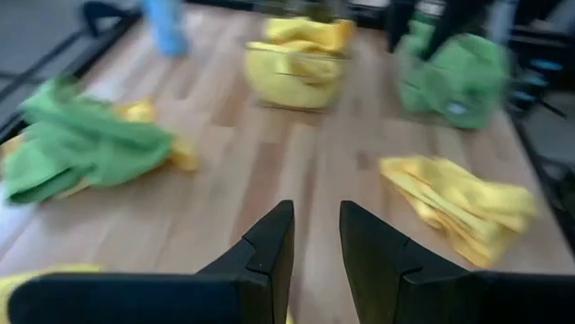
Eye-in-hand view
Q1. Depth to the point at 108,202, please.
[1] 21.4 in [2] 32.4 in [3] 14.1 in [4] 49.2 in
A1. 3

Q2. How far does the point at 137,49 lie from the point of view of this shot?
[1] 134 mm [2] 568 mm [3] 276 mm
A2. 2

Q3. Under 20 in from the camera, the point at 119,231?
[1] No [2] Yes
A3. 2

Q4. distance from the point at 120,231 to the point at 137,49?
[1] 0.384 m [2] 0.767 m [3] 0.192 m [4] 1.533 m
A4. 1

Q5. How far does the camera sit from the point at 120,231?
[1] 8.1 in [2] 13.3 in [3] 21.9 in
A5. 2

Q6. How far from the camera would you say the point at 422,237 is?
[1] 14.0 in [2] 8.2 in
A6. 1

